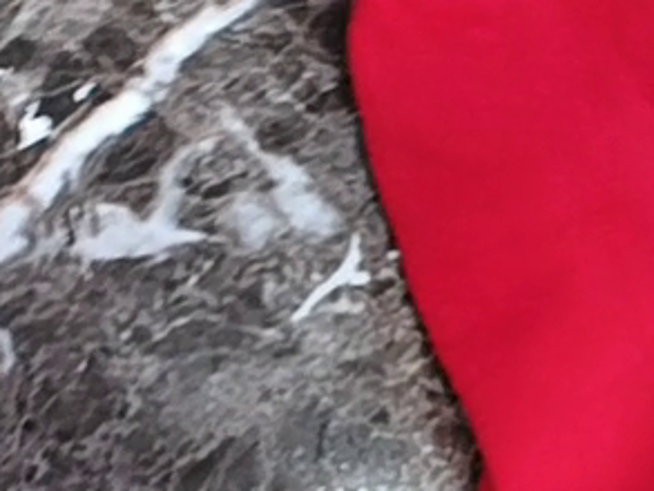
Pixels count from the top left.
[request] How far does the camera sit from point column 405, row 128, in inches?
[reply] roughly 5.3 in
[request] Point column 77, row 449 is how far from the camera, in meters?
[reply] roughly 0.114 m
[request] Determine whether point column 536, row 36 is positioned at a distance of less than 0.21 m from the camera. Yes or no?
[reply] yes
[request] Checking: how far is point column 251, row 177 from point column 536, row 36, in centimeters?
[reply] roughly 6.1 cm
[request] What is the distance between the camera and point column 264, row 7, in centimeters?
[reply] roughly 13.1 cm
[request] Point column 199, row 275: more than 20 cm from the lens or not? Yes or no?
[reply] no
